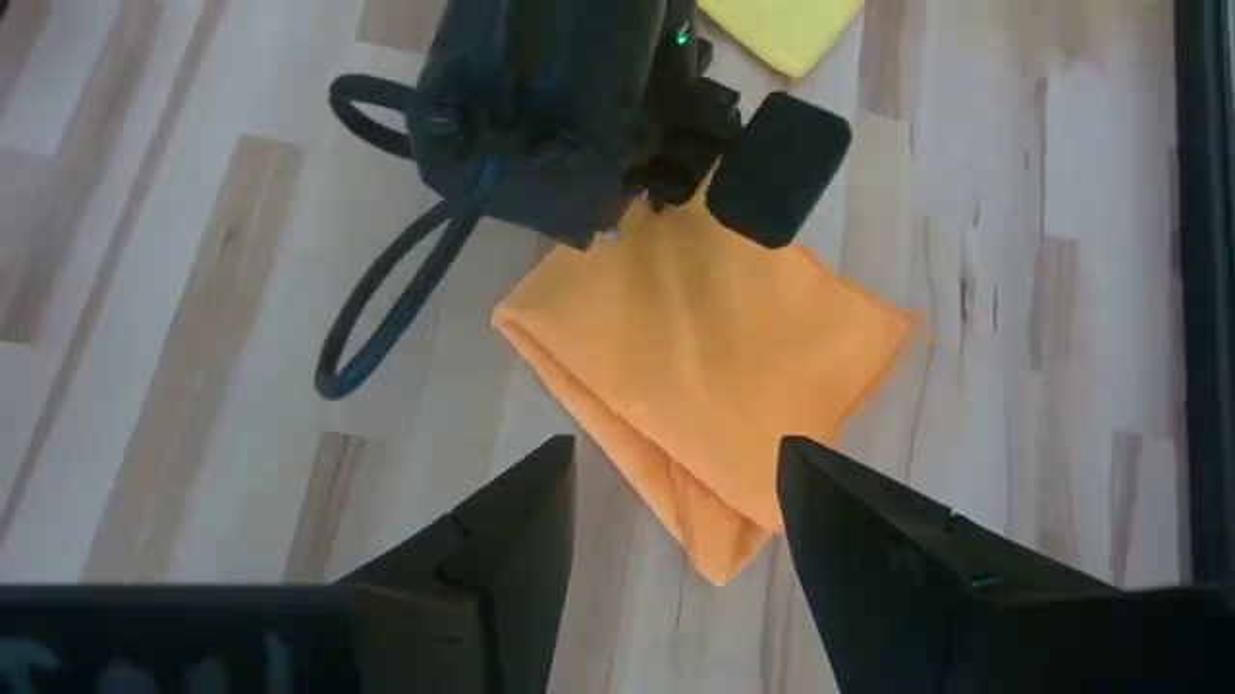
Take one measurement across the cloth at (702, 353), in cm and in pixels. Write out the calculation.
Real span ~ 16.5 cm
Opposite edges: (607, 449), (806, 250)
Span in pixels = sqrt((806 - 607)**2 + (449 - 250)**2) = 281 px
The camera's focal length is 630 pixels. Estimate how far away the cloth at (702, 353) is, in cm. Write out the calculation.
Depth = focal length * real span / span in pixels = 630 * 16.5 / 281 = 37.0 cm
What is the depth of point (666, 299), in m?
0.353
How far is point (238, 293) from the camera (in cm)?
33.1
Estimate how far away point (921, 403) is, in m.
0.361
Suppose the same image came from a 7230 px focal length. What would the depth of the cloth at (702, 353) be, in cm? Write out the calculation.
Depth = focal length * real span / span in pixels = 7230 * 16.5 / 281 = 424.5 cm
